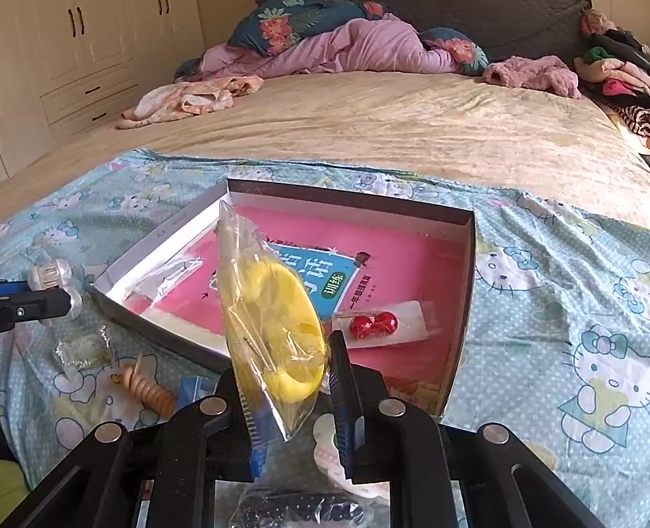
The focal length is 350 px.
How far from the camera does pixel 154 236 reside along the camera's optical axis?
32.7 cm

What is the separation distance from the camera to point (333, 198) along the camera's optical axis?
373 mm

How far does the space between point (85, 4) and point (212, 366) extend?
2.555m

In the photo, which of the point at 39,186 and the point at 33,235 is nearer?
the point at 33,235

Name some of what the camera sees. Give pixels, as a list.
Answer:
- bagged yellow hoops (273, 330)

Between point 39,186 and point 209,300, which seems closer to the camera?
point 209,300

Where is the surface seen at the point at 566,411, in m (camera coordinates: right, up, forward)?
(0.167, -0.101, 0.176)

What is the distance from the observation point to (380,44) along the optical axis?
122.3cm

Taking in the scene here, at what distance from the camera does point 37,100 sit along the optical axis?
1.361 metres

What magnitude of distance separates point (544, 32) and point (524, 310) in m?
1.875

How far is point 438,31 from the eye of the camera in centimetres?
120.4

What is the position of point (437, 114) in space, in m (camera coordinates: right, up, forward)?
(0.270, 0.349, 0.725)

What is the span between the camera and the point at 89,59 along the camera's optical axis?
158.0 cm

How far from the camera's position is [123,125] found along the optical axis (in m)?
0.970

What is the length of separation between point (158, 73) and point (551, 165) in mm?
2711

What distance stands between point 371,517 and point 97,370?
0.802 ft

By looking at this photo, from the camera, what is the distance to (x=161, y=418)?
0.209 meters

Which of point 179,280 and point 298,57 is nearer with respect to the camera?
point 179,280
